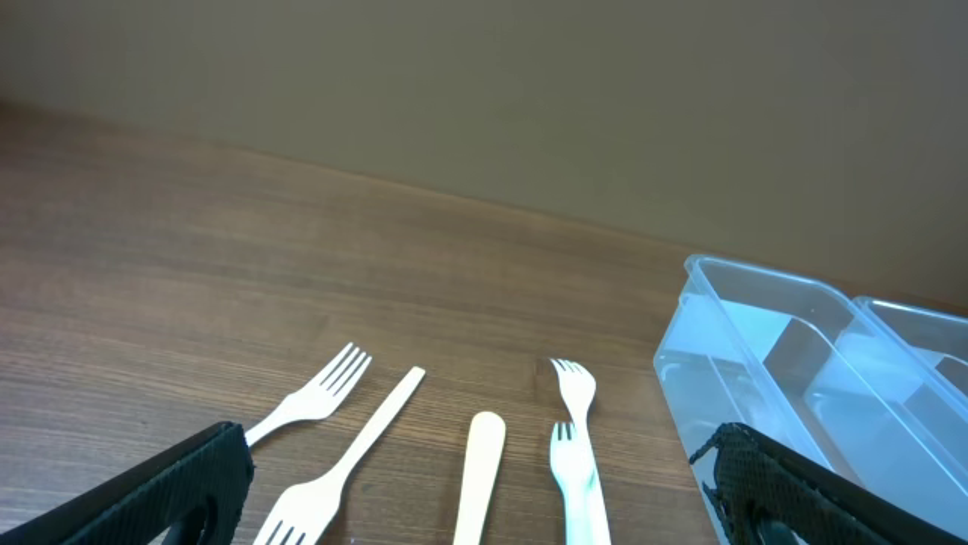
To center on the long white handle at pixel (390,406), the arm must translate left.
The container at pixel (781,362) is at a depth of forty-one centimetres.
To line up with the container at pixel (781,362), the gripper must shift right.
